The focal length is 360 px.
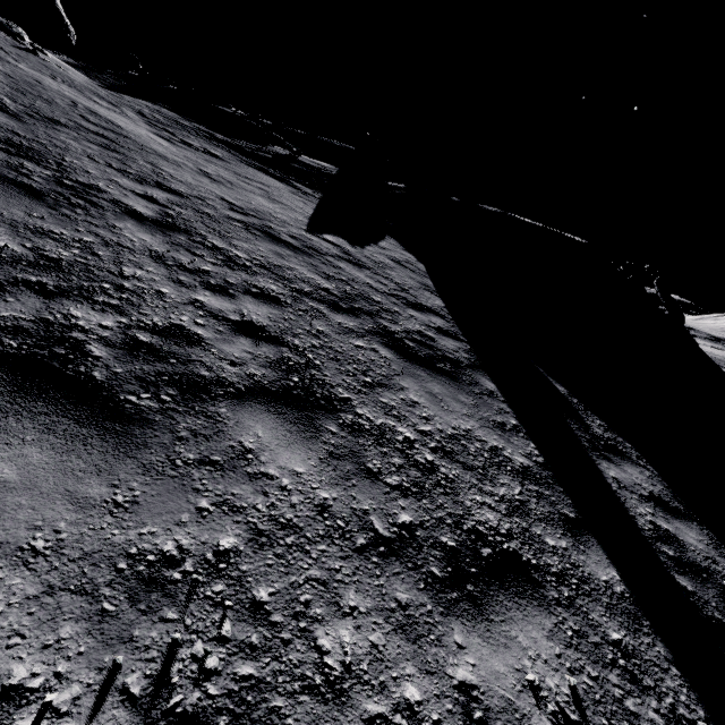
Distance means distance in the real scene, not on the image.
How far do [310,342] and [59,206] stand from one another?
3.74m

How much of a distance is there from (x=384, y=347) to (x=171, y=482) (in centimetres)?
354

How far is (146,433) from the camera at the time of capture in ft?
8.05

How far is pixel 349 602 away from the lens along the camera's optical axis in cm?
210

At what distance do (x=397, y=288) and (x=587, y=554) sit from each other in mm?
6232

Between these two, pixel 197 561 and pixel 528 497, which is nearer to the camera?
pixel 197 561

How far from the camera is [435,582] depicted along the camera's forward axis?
244cm

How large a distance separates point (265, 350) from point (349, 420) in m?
1.22

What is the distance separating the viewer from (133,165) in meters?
7.61

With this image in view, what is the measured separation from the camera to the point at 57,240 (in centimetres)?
399

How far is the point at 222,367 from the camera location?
3.37m

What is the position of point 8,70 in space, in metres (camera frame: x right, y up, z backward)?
(-9.32, 7.68, -9.54)

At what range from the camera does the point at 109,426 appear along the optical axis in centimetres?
238

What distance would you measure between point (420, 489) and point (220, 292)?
3363 mm

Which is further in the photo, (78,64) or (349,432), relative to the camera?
(78,64)

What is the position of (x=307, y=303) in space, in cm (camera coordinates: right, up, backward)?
(-83, 90, -547)

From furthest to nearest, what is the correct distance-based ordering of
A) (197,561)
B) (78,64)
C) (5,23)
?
1. (78,64)
2. (5,23)
3. (197,561)

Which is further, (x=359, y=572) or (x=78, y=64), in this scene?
(x=78, y=64)

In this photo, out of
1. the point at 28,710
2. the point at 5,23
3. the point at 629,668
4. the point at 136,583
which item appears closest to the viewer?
the point at 28,710

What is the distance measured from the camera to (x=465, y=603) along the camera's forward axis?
7.90 ft

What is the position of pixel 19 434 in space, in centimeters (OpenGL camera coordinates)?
(-198, -42, -209)

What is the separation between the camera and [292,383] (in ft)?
11.9

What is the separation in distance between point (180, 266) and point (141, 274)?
651 mm
